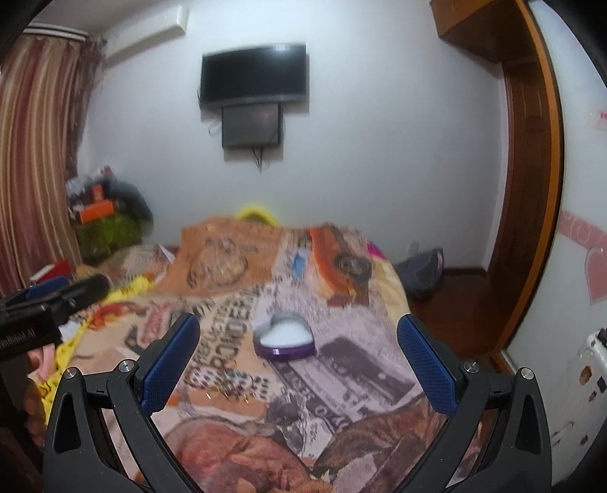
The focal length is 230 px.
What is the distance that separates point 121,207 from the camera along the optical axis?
1.336 meters

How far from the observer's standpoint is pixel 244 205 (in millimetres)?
1584

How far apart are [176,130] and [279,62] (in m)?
0.856

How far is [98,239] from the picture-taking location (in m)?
1.229

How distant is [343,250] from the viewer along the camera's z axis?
33.30 inches

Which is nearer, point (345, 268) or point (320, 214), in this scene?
point (345, 268)

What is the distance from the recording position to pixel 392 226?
63.04 inches

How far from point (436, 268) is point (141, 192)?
7.457ft

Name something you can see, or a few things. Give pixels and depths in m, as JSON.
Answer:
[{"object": "TV", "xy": [253, 77], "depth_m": 1.178}, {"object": "bag", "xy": [421, 273], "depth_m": 1.370}]

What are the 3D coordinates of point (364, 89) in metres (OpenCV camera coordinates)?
(0.458, -1.064, 1.231)

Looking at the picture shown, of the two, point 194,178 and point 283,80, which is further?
point 194,178

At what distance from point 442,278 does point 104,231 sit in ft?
8.594

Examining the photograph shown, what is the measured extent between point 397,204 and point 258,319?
1.431 metres

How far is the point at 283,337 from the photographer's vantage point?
36.4 centimetres

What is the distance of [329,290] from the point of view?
0.700 m

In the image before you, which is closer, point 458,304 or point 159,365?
point 159,365

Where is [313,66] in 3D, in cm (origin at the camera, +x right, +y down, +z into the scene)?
(12.0, -121.3, 118.8)

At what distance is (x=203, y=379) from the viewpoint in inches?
11.34
